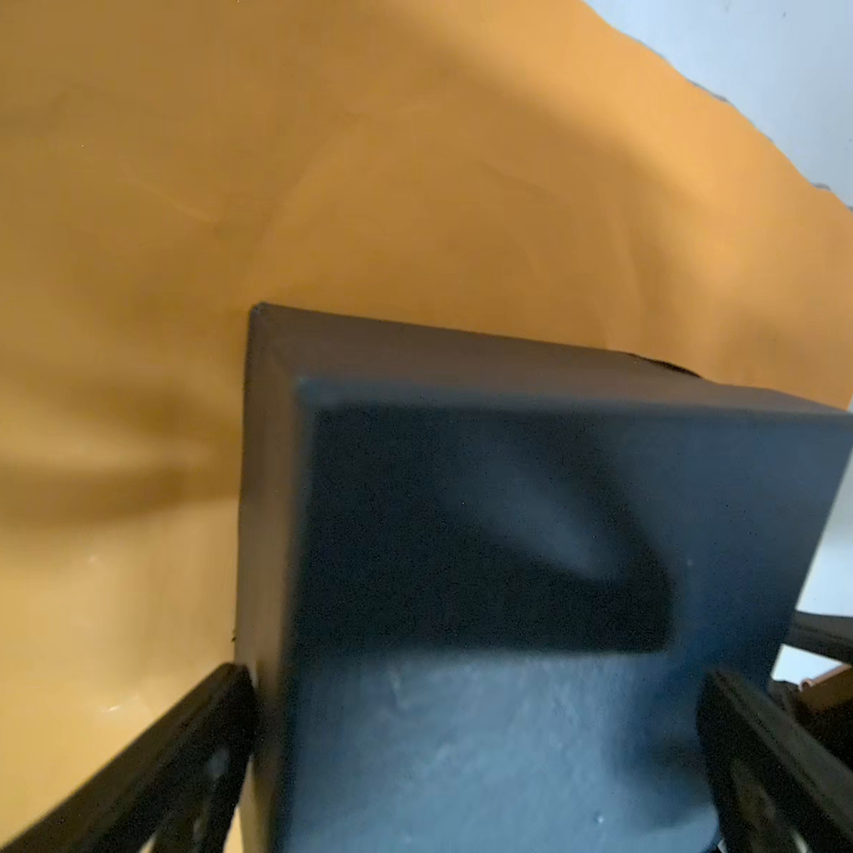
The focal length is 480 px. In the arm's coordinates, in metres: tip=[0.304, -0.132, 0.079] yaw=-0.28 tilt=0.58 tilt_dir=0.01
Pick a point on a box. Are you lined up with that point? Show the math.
Box: at (536, 517)
Spot straight below the gripper: (475, 699)
Gap right in the picture: about 0.010 m
Gap up in the picture: about 0.037 m
Picture right, in the arm's axes = (cos(yaw), sin(yaw)) = (cos(-0.28), sin(-0.28)) = (0.961, -0.276)
Picture up, in the arm's axes = (-sin(yaw), cos(yaw)) = (0.276, 0.961)
Move = gap right * picture right + gap up * picture up = 0.010 * (0.961, -0.276) + 0.037 * (0.276, 0.961) = (0.020, 0.033) m
Goal = tip + move = (0.304, -0.132) + (0.020, 0.033) = (0.324, -0.099) m
Distance to move = sqrt(0.020^2 + 0.033^2) = 0.039 m
Lined up (within 0.02 m)? 0.039 >= 0.02, so no
